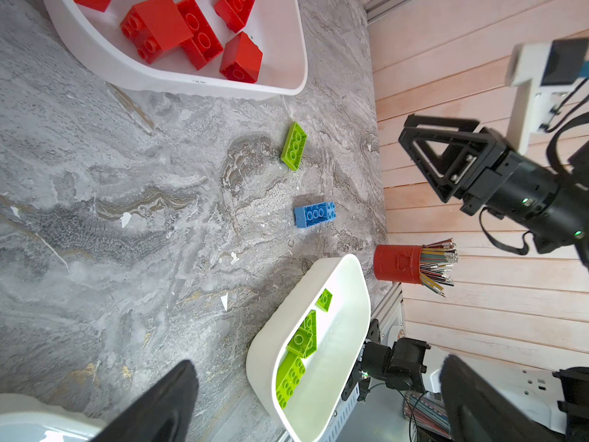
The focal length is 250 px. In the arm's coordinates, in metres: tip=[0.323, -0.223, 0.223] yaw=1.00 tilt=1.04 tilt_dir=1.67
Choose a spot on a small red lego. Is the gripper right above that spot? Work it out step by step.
Small red lego: at (203, 47)
Spot straight below the gripper: (123, 307)
Error right in the picture ≈ 0.042 m
Error up in the picture ≈ 0.241 m
Picture right, in the arm's axes = (cos(yaw), sin(yaw)) = (cos(1.00), sin(1.00)) = (0.540, 0.841)
Picture up, in the arm's axes = (-sin(yaw), cos(yaw)) = (-0.841, 0.540)
Move = error right × picture right + error up × picture up = 0.042 × (0.540, 0.841) + 0.241 × (-0.841, 0.540) = (-0.180, 0.165) m
New position = tip + move = (0.323, -0.223) + (-0.180, 0.165) = (0.143, -0.058) m
Length of the move = √((-0.180)² + 0.165²) = 0.244 m
Lined up (within 0.02 m)? 0.244 ≥ 0.02, so no
